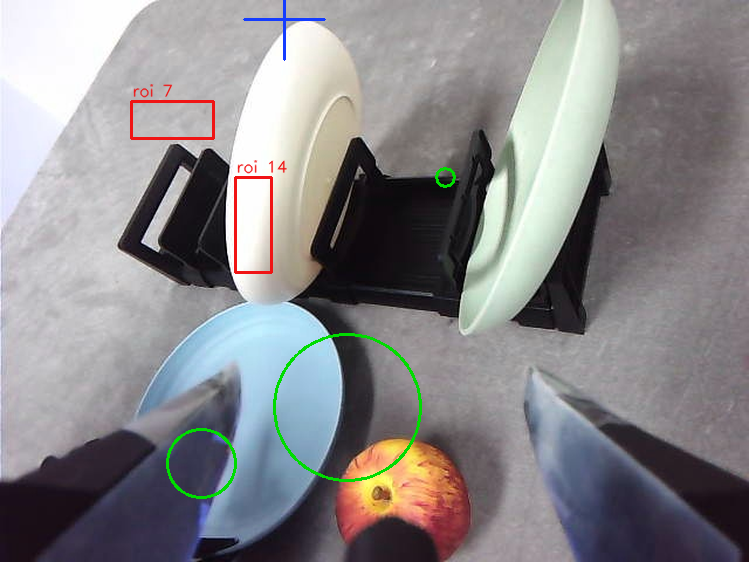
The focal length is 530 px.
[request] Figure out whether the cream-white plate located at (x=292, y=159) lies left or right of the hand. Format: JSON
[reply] {"value": "left"}
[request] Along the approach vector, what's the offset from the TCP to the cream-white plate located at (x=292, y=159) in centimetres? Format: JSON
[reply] {"value_cm": 19}
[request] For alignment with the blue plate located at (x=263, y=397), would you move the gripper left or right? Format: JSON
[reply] {"value": "left"}
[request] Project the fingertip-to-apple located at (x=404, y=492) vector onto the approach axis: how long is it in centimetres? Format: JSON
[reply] {"value_cm": 10}
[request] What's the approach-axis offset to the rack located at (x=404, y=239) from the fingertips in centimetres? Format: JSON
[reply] {"value_cm": 30}
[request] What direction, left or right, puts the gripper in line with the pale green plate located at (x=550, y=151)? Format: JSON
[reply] {"value": "right"}
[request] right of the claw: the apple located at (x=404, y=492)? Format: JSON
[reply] {"value": true}
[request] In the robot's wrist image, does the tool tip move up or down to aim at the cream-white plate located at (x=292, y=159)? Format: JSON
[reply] {"value": "up"}
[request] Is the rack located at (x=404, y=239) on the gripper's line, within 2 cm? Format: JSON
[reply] {"value": false}
